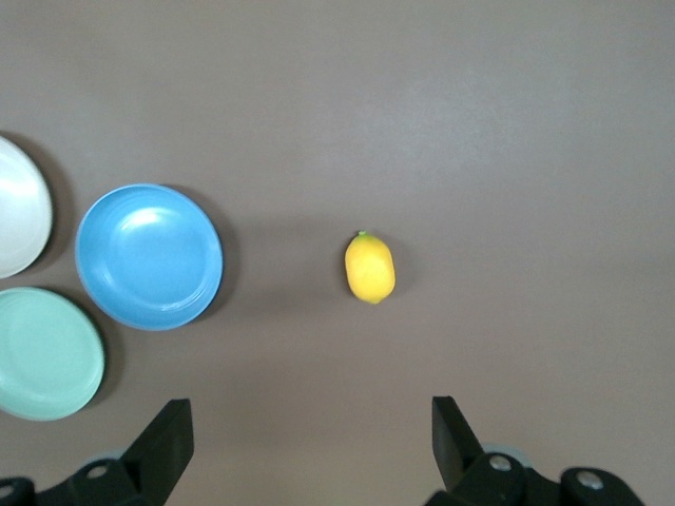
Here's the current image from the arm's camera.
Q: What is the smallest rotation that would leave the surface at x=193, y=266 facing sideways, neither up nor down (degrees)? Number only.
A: 88
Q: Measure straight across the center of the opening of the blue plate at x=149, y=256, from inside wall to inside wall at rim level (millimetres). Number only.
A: 184
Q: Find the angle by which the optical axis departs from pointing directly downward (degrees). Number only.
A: 11
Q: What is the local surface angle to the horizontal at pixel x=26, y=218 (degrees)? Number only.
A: 1
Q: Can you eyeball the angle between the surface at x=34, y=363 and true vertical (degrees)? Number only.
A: 89
